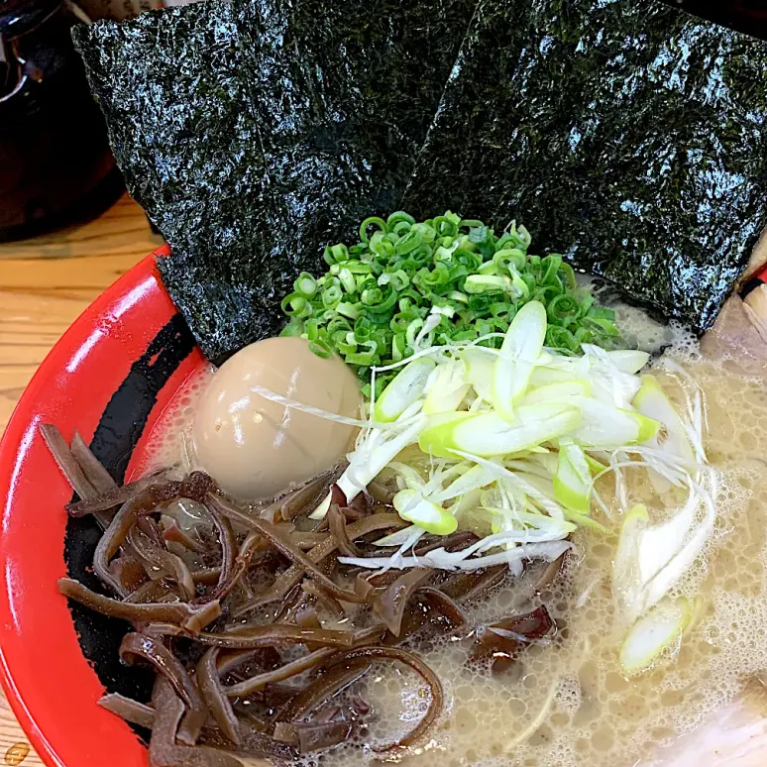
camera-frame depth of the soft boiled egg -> Approx. 343 mm.
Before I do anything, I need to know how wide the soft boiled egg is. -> Approx. 41 mm.
